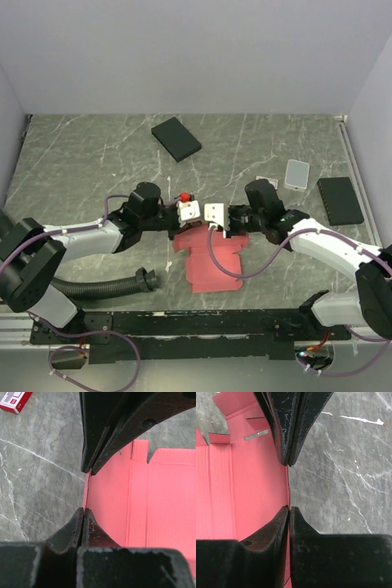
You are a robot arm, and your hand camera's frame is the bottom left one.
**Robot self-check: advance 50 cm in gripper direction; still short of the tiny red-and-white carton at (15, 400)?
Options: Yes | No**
No

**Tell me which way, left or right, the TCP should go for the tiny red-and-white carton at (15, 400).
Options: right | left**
left

